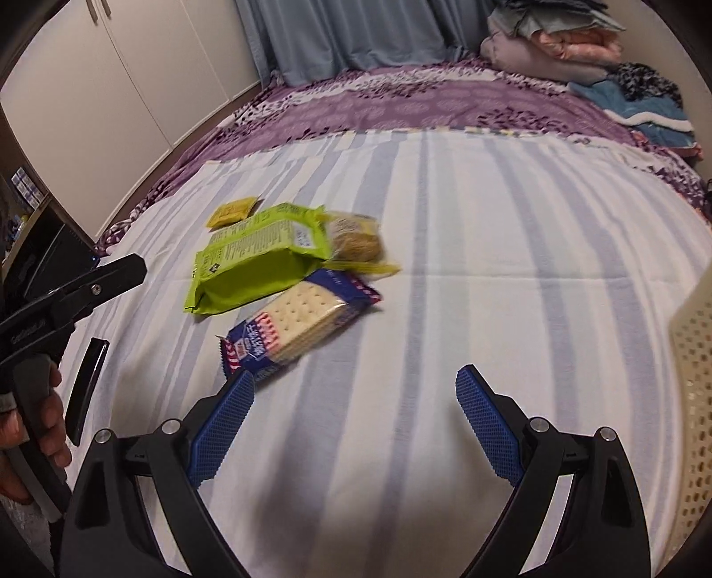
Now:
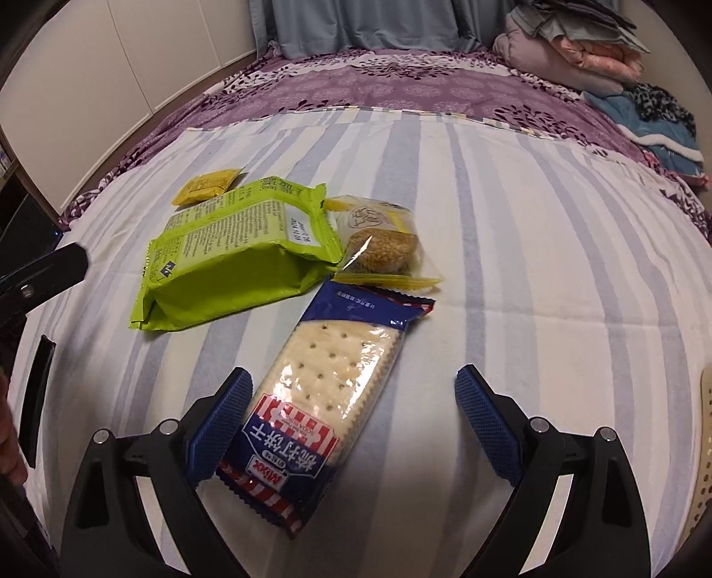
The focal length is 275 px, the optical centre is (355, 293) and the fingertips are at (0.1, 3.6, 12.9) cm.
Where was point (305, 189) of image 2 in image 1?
[309, 210]
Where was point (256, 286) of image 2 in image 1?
[275, 278]
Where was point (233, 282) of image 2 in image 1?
[260, 275]
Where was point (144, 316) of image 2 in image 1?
[195, 303]
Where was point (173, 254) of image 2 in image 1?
[218, 258]
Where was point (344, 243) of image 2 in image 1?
[331, 244]
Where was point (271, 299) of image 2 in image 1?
[286, 287]
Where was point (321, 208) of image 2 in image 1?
[317, 222]
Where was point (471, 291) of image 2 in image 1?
[416, 265]
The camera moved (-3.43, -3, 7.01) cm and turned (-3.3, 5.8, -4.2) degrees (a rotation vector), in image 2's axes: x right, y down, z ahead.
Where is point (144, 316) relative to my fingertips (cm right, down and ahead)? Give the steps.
In image 1: (195, 303)
Lens distortion: too large to triangulate
Depth by eye ≈ 13.7 cm
Right of the camera ≈ -13.5 cm
Down from the camera ≈ 1.5 cm
From the fingertips = (right, down, depth) − fingertips = (-13.5, 1.5, 13.7) − (0.1, 3.6, 12.9) = (-13.6, -2.1, 0.8) cm
Would closing now pinch that exact spot? no
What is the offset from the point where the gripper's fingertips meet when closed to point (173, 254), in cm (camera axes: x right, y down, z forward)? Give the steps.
In image 1: (218, 258)
Lens distortion: large, but it mostly cancels out here
With the camera's turn undone = (218, 258) rotated by (3.3, -5.8, 4.2) degrees = (183, 227)
Parallax in y = 227 − 254 = -27 px
Pixels from centre = 227 − 293 = -66 px
Depth = (focal length × move down − pixels from centre × move ahead) / parallax = (275 × (-3) − (-66) × 7.01) / (-27) = (-825 − (-462.66)) / (-27) = -362.34 / (-27) = 13.4 cm
Right of the camera ≈ -10.6 cm
Down from the camera ≈ -2.3 cm
From the fingertips = (right, down, depth) − fingertips = (-10.6, -2.3, 13.4) − (0.1, 3.6, 12.9) = (-10.7, -5.9, 0.5) cm
Would closing now pinch that exact spot? no
